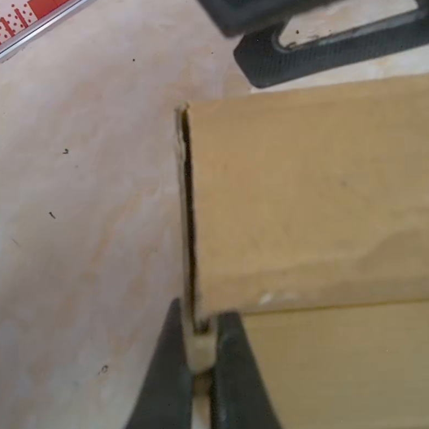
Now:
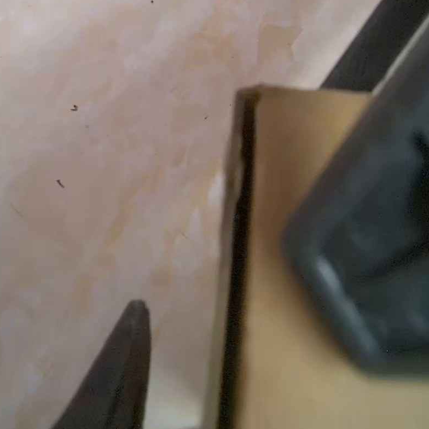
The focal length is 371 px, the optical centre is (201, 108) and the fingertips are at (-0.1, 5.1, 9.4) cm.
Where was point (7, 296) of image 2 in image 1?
[4, 312]
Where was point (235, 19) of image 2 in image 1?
[203, 70]
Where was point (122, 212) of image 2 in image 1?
[104, 235]
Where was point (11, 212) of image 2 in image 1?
[9, 241]
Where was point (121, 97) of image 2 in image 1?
[105, 139]
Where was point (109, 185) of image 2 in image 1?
[94, 213]
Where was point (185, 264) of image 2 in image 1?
[157, 276]
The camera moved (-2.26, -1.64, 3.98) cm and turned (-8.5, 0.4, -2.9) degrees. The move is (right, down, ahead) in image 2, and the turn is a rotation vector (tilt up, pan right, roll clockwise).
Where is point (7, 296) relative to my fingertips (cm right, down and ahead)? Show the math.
Match in image 1: (4, 312)
Lens distortion: small
With the camera's turn undone = (4, 312) rotated by (8.5, -0.4, 2.9) degrees = (5, 237)
Parallax in y = 237 - 296 = -59 px
Pixels from centre = 237 - 108 = 129 px
Depth = (focal length * move down - pixels from centre * move ahead) / parallax = (371 * (-1.64) - 129 * 3.98) / (-59) = (-608.44 - 513.42) / (-59) = -1121.86 / (-59) = 19.0 cm
Right of the camera ≈ -10.0 cm
Down from the camera ≈ 9.0 cm
Offset = (right, down, depth) - fingertips = (-10.0, 9.0, 19.0) - (-0.1, 5.1, 9.4) = (-9.9, 3.9, 9.6) cm
Would closing now pinch that exact spot? no
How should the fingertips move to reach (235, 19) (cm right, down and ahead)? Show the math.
Match in image 1: (203, 70)
Lens distortion: small
With the camera's turn undone = (203, 70) rotated by (8.5, -0.4, 2.9) degrees = (204, 13)
Parallax in x = 204 - 235 = -31 px
Pixels from centre = 204 - 201 = 3 px
Depth = (focal length * move right - pixels from centre * move ahead) / parallax = (371 * (-2.26) - 3 * 3.98) / (-31) = (-838.46 - 11.94) / (-31) = -850.4 / (-31) = 27.4 cm
Right of the camera ≈ 2.5 cm
Down from the camera ≈ -6.2 cm
Offset = (right, down, depth) - fingertips = (2.5, -6.2, 27.4) - (-0.1, 5.1, 9.4) = (2.6, -11.3, 18.0) cm
Would closing now pinch that exact spot? no
